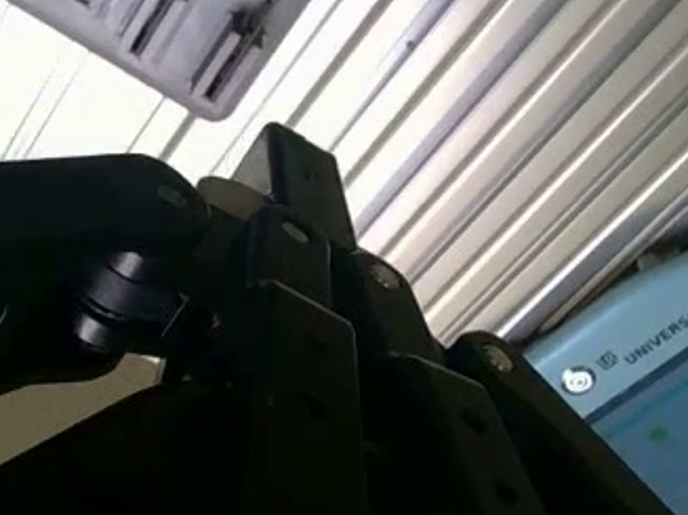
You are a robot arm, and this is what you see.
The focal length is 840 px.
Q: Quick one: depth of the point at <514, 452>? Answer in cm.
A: 9.2
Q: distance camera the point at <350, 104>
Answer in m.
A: 0.378
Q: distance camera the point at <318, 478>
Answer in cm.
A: 7.4
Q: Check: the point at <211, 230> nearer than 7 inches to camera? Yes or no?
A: Yes.
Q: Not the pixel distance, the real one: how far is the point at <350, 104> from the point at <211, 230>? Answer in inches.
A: 10.7
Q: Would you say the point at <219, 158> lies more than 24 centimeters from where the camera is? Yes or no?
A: Yes.
